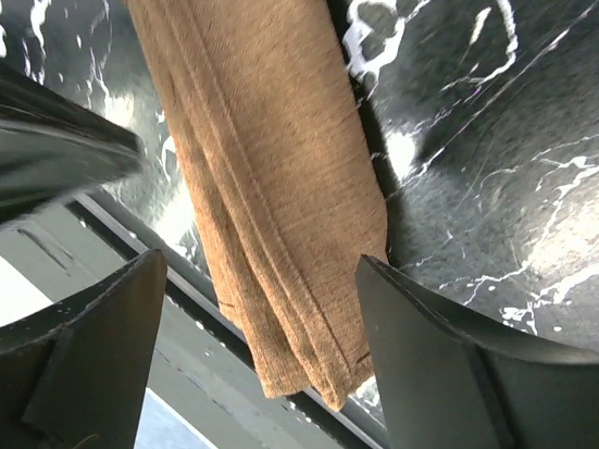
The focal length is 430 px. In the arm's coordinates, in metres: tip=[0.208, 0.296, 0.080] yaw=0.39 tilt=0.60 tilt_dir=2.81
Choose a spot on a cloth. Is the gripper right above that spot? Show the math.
Cloth: at (233, 23)
Going straight down, the gripper lands at: (285, 230)
Error right in the picture ≈ -0.031 m
Error up in the picture ≈ 0.073 m
Picture right, in the arm's axes = (cos(yaw), sin(yaw)) = (cos(0.39), sin(0.39)) = (0.925, 0.380)
Picture up, in the arm's axes = (-sin(yaw), cos(yaw)) = (-0.380, 0.925)
Move = error right · picture right + error up · picture up = -0.031 · (0.925, 0.380) + 0.073 · (-0.380, 0.925) = (-0.056, 0.056) m
Target = tip + move = (0.208, 0.296) + (-0.056, 0.056) = (0.152, 0.352) m
Length of the move = √((-0.056)² + 0.056²) = 0.079 m
Lined up (within 0.02 m)? 0.079 ≥ 0.02, so no
